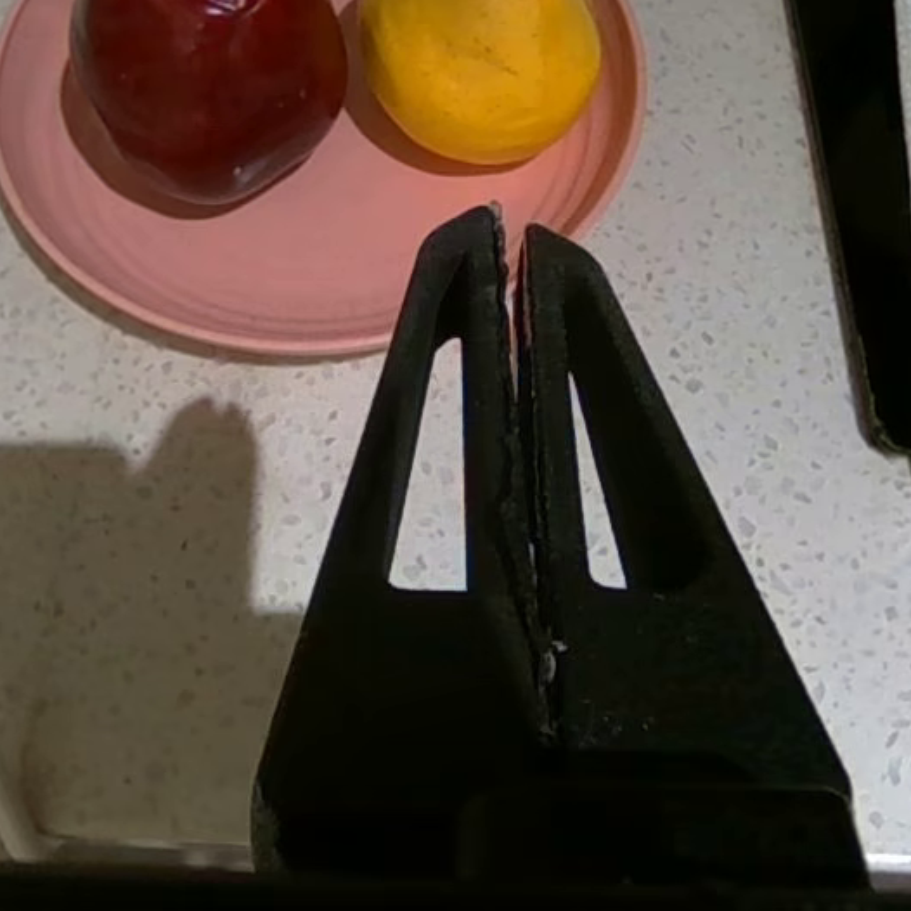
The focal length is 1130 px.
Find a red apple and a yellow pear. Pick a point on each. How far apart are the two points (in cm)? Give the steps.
Red apple: at (203, 25), depth ≈ 26.8 cm
Yellow pear: at (480, 38), depth ≈ 28.9 cm
Gap in the image plane ≈ 6.8 cm
Depth gap = 28.9 - 26.8 = 2.1 cm
Distance = √(gap in the image plane² + depth gap²) = √(6.8² + 2.1²) = 7.1 cm
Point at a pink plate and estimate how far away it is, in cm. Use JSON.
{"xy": [265, 276], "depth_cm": 31.6}
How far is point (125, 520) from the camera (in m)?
0.287
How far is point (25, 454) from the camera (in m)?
0.295
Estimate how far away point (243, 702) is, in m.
0.267
